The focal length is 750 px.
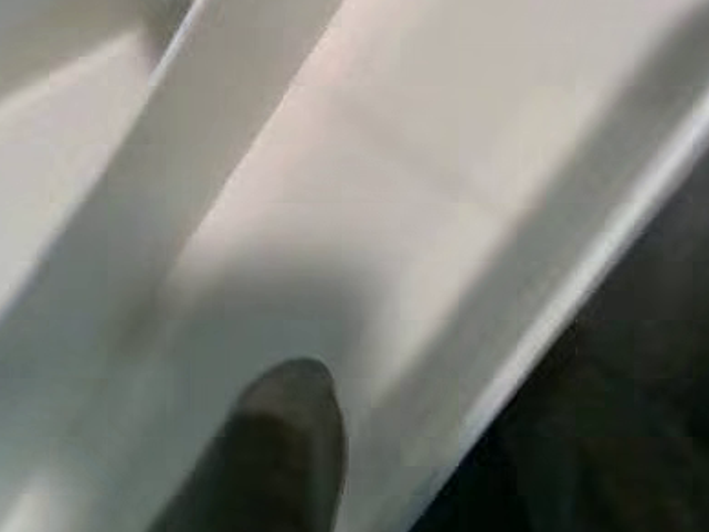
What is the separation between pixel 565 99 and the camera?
0.124 metres

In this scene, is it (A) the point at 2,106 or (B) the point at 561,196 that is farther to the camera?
(A) the point at 2,106

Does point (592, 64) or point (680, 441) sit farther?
point (592, 64)

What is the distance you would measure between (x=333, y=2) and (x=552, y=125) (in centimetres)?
5.3

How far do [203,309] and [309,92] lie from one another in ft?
0.157

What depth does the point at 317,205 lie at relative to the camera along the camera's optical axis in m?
0.140

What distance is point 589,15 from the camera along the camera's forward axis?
124 millimetres

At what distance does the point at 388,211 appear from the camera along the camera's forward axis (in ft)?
0.440

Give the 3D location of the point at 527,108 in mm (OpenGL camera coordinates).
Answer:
(30, 27, -127)

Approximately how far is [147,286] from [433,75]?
0.226ft

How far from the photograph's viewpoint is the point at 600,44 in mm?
122

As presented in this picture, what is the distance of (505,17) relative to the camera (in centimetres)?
13.2

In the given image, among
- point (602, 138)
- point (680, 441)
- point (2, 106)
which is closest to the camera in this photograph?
point (680, 441)

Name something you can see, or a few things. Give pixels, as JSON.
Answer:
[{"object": "rim wall", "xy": [488, 348]}]

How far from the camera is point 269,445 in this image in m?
0.071

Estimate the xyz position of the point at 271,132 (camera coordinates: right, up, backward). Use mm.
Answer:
(-17, 27, -149)

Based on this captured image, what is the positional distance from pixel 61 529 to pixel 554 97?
12.5cm

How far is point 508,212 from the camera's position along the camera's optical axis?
12.5 centimetres
